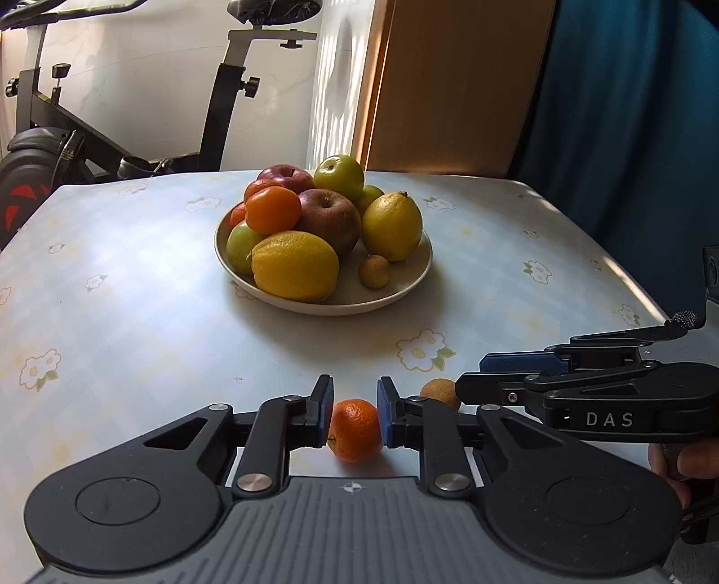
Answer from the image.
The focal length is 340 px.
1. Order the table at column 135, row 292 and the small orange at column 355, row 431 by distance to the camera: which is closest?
The small orange.
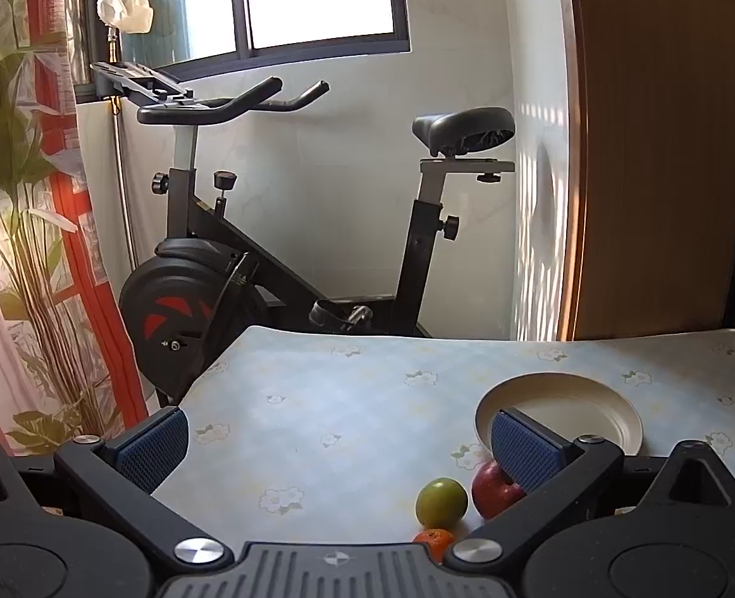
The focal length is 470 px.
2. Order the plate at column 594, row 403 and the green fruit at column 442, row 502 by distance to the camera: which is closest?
The green fruit.
